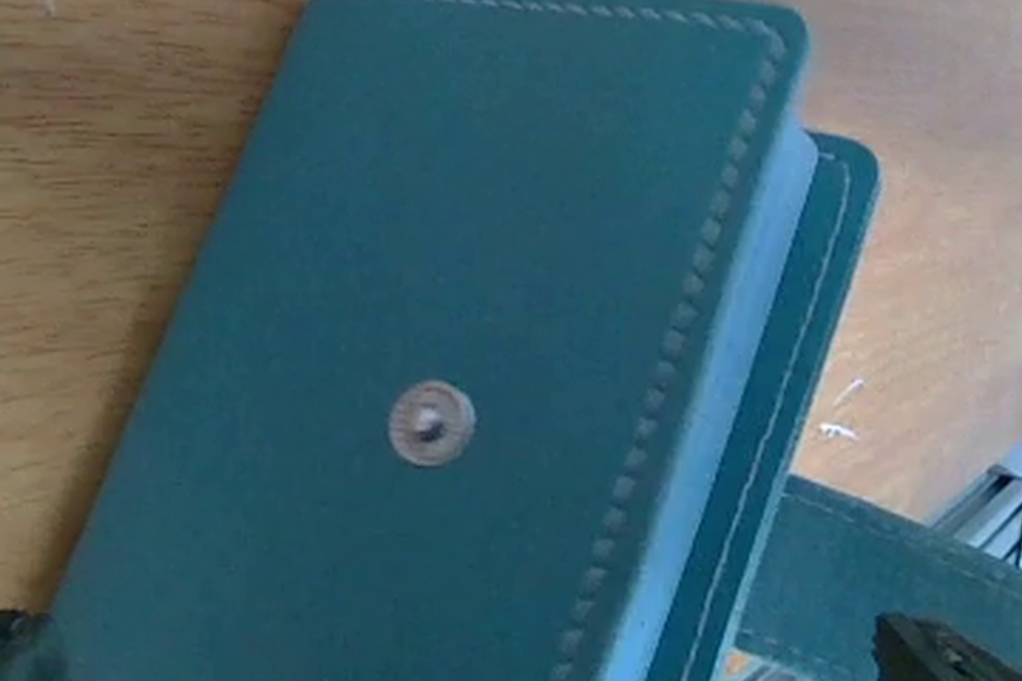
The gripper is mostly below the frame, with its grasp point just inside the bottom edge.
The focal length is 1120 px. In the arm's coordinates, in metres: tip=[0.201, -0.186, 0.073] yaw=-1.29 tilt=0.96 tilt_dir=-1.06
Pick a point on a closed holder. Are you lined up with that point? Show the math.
Closed holder: at (466, 463)
Spot straight below the gripper: (22, 475)
Error right in the image ≈ 0.017 m
Error up in the image ≈ 0.010 m
Image right, in the arm's axes = (cos(yaw), sin(yaw)) = (cos(-1.29), sin(-1.29)) = (0.277, -0.961)
Image up, in the arm's axes = (-sin(yaw), cos(yaw)) = (0.961, 0.277)
Move = error right × image right + error up × image up = 0.017 × (0.277, -0.961) + 0.010 × (0.961, 0.277) = (0.014, -0.014) m
New position = tip + move = (0.201, -0.186) + (0.014, -0.014) = (0.215, -0.200) m
Distance to move = √(0.014² + (-0.014)²) = 0.01980 m
Lined up (within 0.02 m)? 0.01980 < 0.02, so yes
